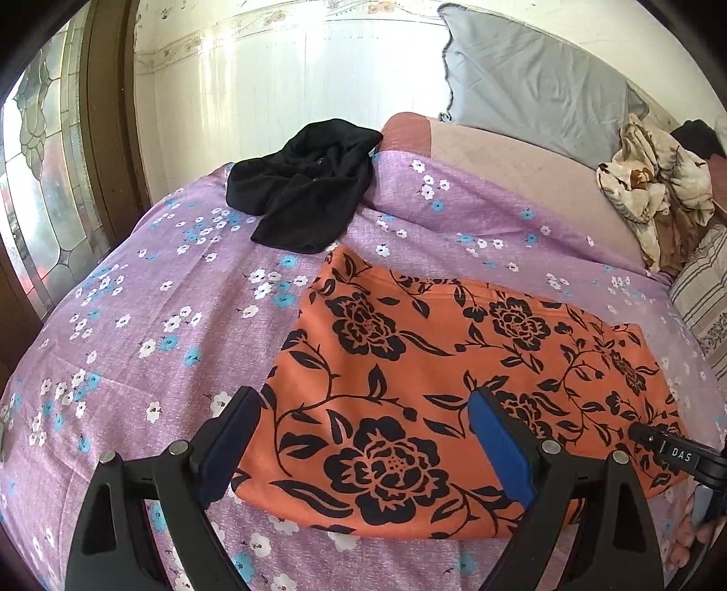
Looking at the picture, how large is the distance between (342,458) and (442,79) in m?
0.806

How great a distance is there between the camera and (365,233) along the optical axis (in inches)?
16.25

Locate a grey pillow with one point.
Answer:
(536, 87)

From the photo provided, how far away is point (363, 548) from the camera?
0.433 ft

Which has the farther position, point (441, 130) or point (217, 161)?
point (217, 161)

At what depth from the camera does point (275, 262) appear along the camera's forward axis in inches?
14.25

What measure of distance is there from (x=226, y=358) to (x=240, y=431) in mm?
175

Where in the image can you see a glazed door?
(41, 182)

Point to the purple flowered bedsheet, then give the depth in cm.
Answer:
[136,328], 25.7 cm

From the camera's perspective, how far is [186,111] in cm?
60.9

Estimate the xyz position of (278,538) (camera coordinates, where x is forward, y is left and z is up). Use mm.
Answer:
(131, 54, -145)

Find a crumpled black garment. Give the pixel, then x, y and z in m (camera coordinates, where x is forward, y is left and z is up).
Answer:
(309,182), at (0.410, 0.085, 0.211)

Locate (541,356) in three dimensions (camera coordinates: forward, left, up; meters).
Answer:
(0.234, -0.177, -0.042)

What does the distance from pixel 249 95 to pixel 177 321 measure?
2.429 ft

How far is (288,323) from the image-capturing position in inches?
10.99

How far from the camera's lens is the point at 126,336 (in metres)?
0.245

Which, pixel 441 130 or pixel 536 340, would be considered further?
pixel 441 130

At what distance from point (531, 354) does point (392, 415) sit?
159mm

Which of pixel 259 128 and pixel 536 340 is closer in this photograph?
pixel 536 340

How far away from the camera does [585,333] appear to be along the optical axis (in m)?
0.260

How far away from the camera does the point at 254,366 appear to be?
237 mm
